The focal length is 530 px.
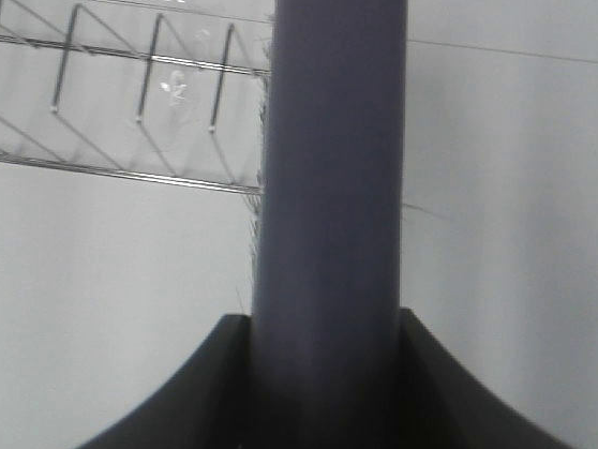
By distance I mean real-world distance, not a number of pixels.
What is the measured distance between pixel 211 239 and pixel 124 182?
69mm

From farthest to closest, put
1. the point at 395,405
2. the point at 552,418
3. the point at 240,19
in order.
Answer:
the point at 240,19 > the point at 552,418 > the point at 395,405

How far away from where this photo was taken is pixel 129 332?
0.348m

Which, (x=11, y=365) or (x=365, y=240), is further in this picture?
(x=11, y=365)

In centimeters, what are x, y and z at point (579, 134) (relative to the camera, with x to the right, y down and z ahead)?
(19.0, -6.1, 36.0)

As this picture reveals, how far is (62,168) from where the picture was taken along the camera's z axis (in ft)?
1.186

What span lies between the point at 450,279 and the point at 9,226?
289 mm

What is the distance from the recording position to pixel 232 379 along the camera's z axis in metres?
0.088

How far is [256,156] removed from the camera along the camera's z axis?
14.30 inches

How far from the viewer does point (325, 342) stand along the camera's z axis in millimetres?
102

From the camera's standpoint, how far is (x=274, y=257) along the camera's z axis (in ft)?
0.351

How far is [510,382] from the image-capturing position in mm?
340

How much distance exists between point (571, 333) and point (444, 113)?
165 millimetres

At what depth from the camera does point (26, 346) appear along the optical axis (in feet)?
1.139

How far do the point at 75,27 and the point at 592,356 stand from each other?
0.404 m

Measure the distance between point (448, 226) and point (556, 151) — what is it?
0.091 m

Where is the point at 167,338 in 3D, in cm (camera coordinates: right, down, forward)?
(-8.3, 7.2, 34.7)

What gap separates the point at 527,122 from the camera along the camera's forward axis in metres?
0.362

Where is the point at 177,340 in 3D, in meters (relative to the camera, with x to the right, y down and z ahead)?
(-0.077, 0.074, 0.347)

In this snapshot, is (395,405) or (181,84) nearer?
(395,405)

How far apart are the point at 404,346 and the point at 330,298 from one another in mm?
16

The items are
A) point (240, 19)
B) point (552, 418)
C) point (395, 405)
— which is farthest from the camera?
point (240, 19)
